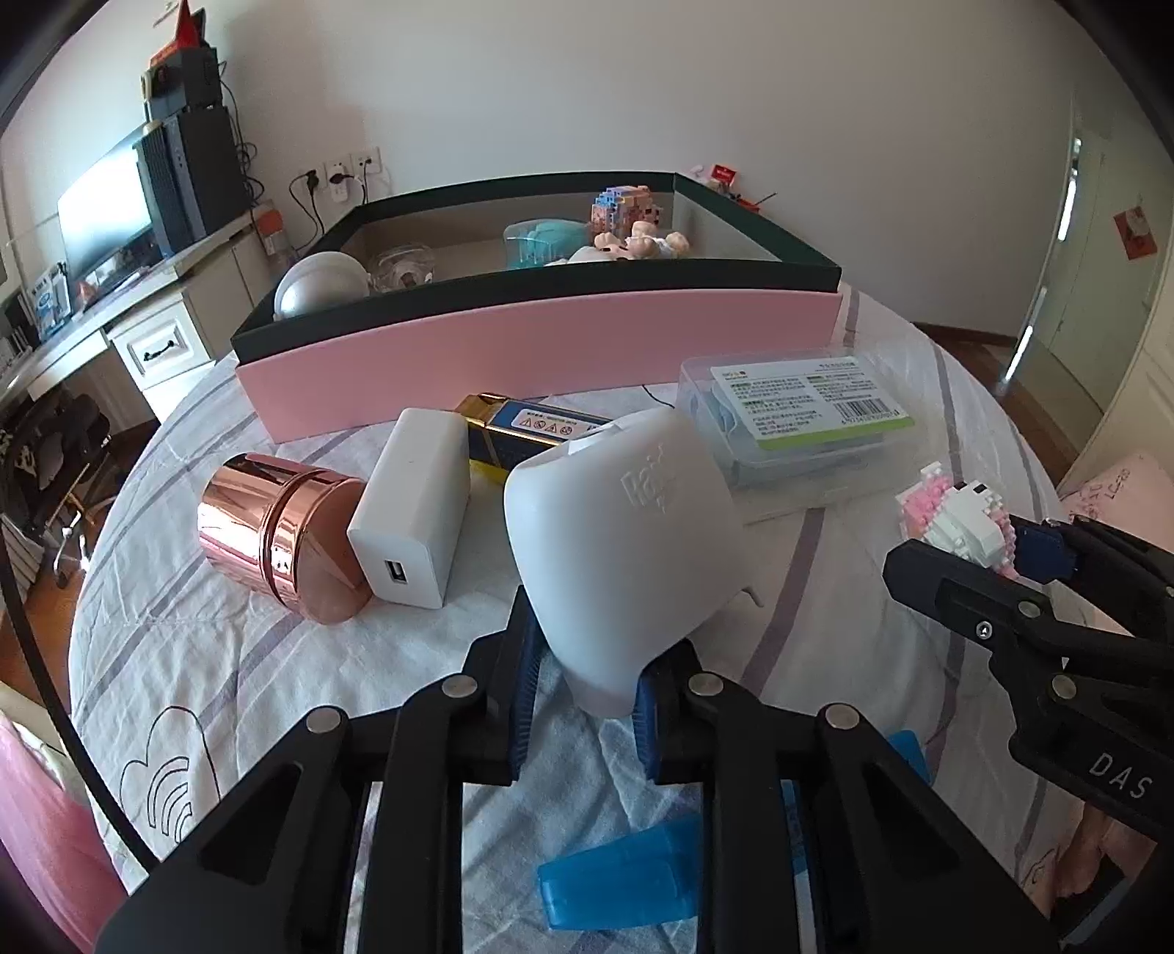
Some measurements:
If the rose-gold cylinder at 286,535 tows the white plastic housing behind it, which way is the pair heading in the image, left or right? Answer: left
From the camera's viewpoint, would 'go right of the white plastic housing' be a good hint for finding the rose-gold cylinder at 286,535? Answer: no
